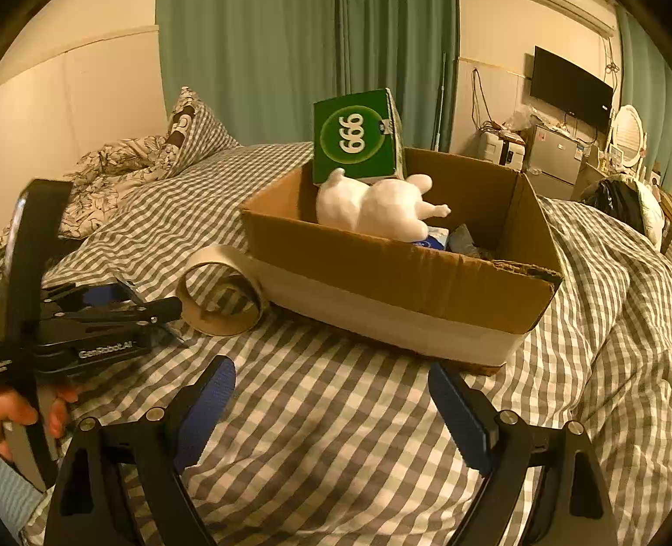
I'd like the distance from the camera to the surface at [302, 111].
148.5 cm.
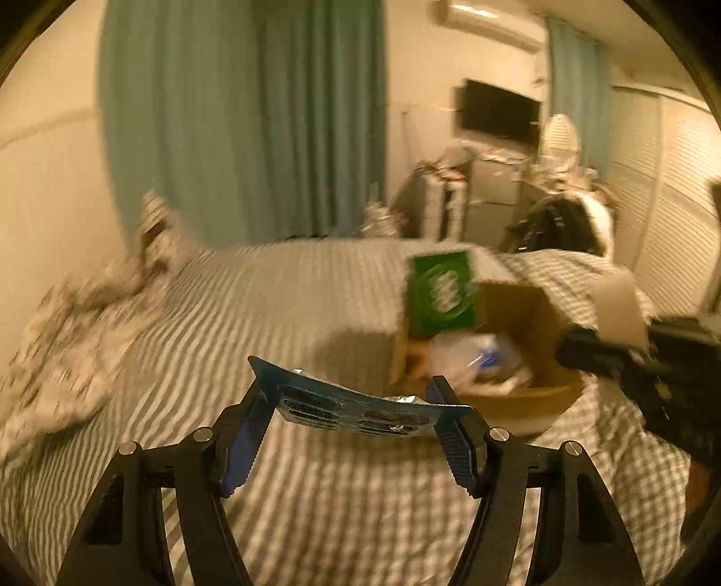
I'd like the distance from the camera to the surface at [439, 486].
24.9 cm.
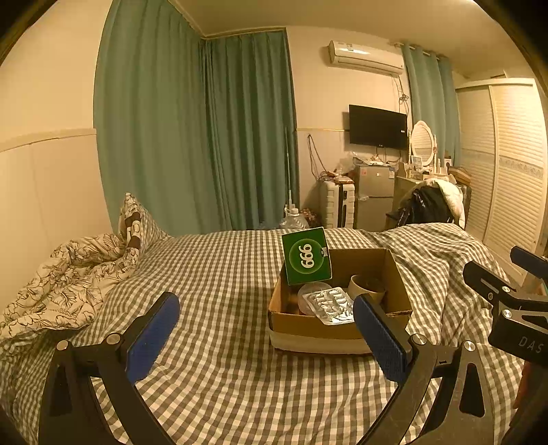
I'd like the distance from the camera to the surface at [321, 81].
178.5 cm.
